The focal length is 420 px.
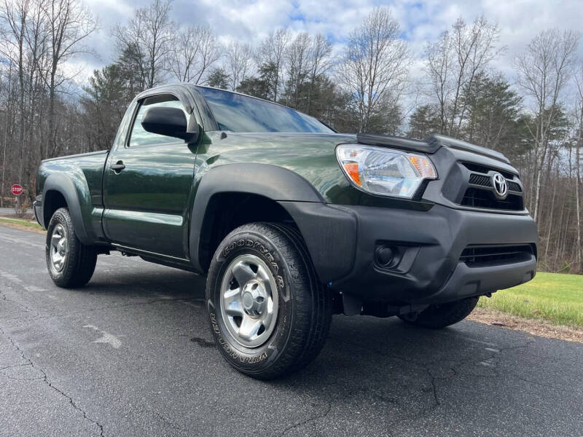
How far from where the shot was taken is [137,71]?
2747 centimetres

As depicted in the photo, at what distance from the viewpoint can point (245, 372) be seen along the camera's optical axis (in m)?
2.38

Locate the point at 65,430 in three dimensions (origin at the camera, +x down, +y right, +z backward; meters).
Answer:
(0.92, -0.97, -1.82)

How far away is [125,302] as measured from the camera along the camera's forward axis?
4.09 metres

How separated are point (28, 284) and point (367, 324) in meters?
3.84

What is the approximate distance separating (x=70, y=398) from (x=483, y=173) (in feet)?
8.21

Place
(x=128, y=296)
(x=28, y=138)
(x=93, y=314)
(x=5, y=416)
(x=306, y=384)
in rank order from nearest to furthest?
1. (x=5, y=416)
2. (x=306, y=384)
3. (x=93, y=314)
4. (x=128, y=296)
5. (x=28, y=138)

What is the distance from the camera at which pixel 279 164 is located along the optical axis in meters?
2.39

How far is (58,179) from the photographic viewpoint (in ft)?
14.7

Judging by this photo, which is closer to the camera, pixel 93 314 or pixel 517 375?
pixel 517 375

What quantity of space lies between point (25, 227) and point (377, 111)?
62.9 ft

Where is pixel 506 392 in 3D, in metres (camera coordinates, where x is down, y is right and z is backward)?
(0.98, 1.21, -2.36)

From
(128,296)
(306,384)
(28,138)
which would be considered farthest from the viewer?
(28,138)

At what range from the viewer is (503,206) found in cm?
255

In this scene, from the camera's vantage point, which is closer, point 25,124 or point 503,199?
point 503,199

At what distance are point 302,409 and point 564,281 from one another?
14.2 meters

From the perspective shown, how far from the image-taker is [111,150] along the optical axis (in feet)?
13.1

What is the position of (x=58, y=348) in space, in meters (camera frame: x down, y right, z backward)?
(0.86, -1.54, -2.79)

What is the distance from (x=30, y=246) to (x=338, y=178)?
30.2 ft

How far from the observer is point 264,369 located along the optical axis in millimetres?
2271

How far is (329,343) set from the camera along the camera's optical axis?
10.2ft

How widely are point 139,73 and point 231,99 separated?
27045mm

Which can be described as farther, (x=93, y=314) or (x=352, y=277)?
(x=93, y=314)
